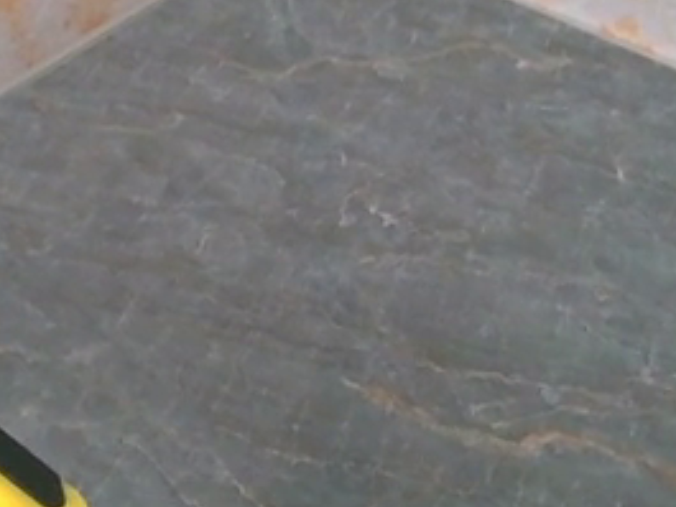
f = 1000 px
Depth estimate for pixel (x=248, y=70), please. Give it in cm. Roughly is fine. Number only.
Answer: 71
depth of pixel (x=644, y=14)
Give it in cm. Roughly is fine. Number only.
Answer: 69
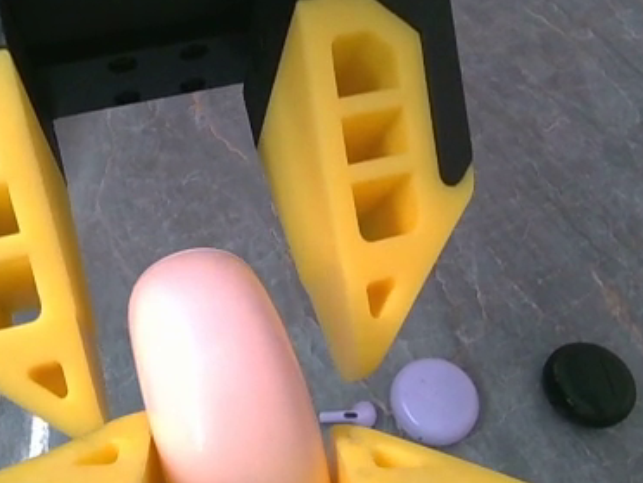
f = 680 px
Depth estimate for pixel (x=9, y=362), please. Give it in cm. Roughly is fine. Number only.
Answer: 10
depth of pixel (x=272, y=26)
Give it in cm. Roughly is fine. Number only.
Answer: 12
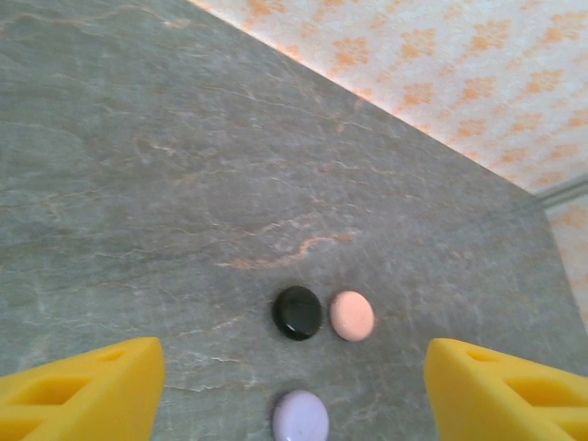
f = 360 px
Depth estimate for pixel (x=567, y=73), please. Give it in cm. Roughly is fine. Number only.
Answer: 54
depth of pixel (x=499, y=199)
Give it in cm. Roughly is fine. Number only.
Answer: 69
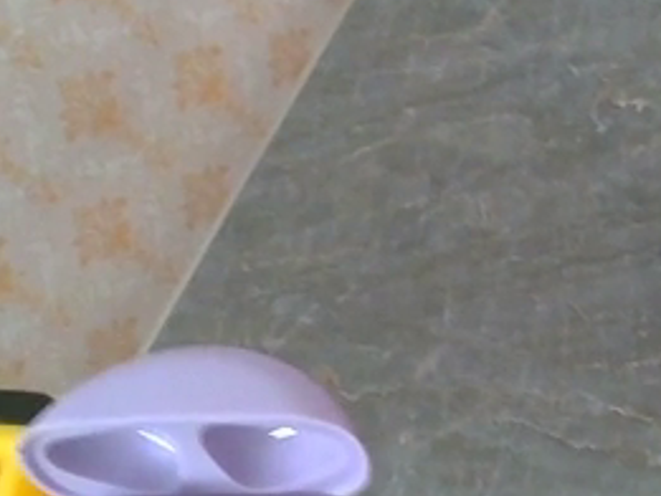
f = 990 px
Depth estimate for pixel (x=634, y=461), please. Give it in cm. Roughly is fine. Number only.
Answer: 45
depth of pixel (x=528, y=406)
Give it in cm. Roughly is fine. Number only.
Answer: 50
